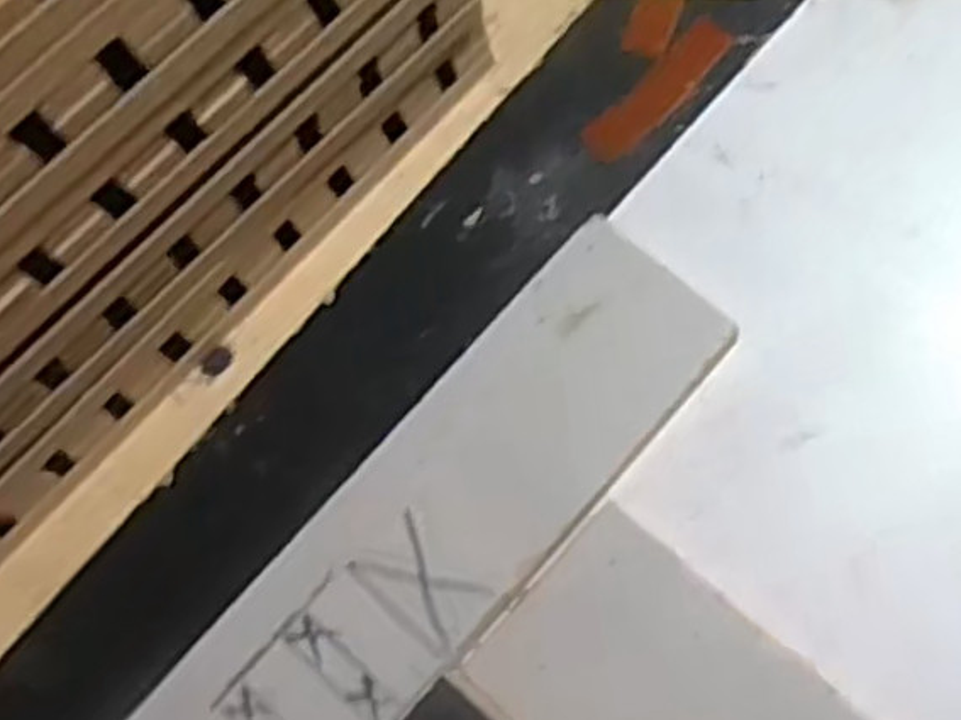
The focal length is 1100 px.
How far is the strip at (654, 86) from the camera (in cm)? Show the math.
Endpoints: (593, 158), (723, 29)
True span ≈ 7.9 cm
Apparent span = √((723 − 593)² + (158 − 29)²) = 183 px
Distance = focal length × true span ÷ apparent span = 1100 × 7.9 ÷ 183 = 47.5 cm
